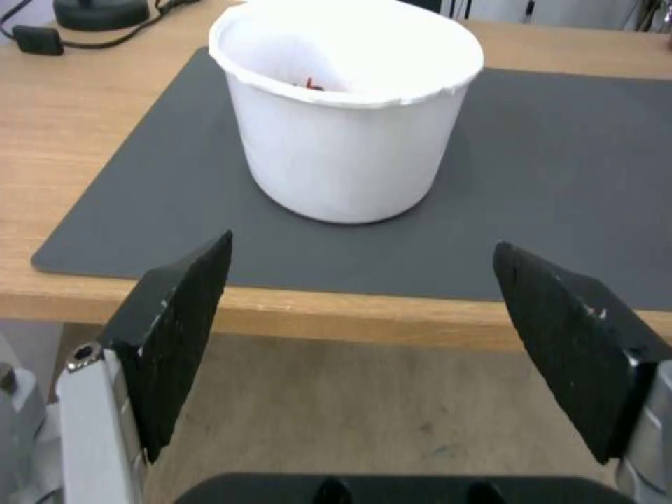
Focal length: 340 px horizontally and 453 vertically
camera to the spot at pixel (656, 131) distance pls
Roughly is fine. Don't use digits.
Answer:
Forty-two centimetres.
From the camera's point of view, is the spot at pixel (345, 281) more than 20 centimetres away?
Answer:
Yes.
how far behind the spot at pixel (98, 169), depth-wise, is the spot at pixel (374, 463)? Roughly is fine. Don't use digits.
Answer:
Sixty-four centimetres.
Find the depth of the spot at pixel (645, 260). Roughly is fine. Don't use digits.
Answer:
Twenty-seven centimetres.
